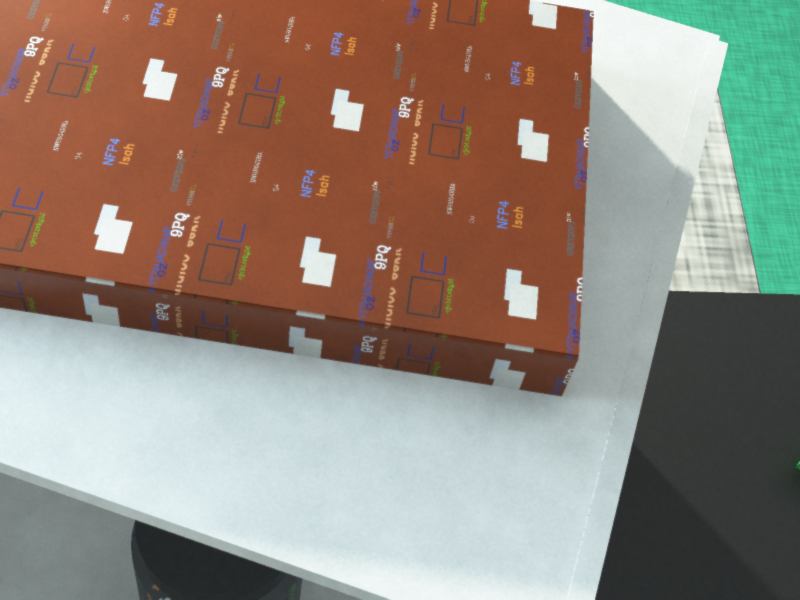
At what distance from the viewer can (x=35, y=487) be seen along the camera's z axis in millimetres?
638

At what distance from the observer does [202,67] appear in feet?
1.391

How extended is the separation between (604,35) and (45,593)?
37.4 centimetres

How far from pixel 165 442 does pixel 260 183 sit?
88 mm

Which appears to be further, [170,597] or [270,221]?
[170,597]

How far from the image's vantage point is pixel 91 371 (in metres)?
0.382

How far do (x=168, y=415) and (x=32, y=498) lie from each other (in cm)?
29.1

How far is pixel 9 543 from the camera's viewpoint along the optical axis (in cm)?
62.0

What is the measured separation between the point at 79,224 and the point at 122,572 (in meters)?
0.287

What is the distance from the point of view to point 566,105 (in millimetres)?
432

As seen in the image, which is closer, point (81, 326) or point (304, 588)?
point (81, 326)

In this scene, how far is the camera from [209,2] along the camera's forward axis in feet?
1.448

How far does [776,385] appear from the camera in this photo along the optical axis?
0.731 m

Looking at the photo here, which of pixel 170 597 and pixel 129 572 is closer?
pixel 170 597

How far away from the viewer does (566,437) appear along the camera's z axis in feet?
1.271

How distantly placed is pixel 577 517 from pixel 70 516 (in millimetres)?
343

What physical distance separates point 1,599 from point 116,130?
0.301 m

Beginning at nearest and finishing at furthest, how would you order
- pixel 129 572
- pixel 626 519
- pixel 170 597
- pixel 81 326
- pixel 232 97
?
pixel 81 326, pixel 232 97, pixel 170 597, pixel 129 572, pixel 626 519

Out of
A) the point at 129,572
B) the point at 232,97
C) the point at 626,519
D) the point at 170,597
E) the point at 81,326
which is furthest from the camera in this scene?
the point at 626,519

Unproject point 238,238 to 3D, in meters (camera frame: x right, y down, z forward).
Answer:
(-0.050, -0.019, 0.386)

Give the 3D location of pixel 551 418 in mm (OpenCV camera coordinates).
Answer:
(48, 37, 390)

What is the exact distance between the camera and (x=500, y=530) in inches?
14.47

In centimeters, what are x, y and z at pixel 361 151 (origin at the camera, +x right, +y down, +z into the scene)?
(-1.3, -4.9, 41.1)
